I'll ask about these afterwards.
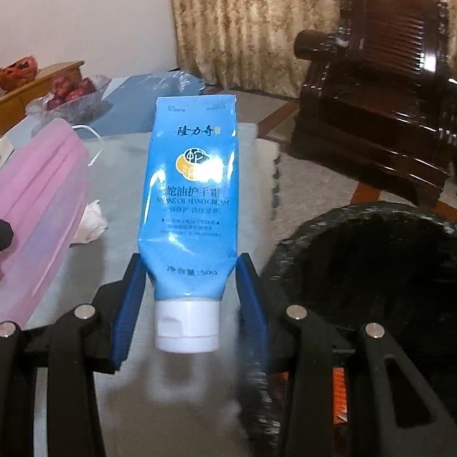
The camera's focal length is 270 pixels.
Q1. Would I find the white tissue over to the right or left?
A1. left

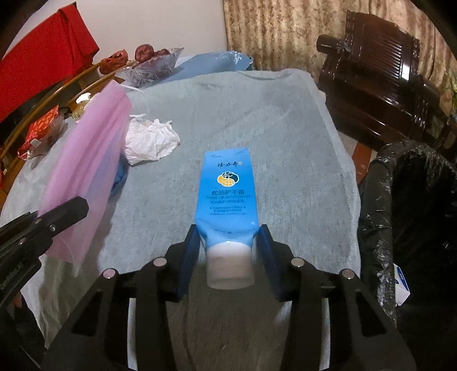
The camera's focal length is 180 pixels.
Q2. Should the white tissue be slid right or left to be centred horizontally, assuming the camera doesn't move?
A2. right

